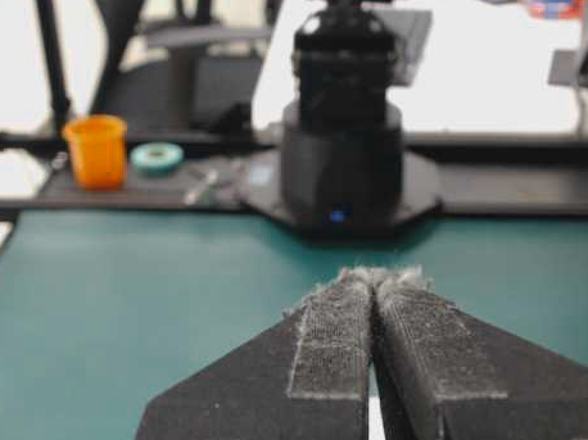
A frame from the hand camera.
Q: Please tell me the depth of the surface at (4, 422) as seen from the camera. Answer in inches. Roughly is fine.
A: 22 inches.
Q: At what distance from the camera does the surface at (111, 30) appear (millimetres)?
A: 1879 millimetres.
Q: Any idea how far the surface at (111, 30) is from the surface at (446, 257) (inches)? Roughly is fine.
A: 52 inches.
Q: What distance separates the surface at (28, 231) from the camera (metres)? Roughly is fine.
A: 0.80 metres.
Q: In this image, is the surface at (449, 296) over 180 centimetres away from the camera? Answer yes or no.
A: No.
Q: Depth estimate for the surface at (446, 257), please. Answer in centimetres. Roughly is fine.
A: 76 centimetres.
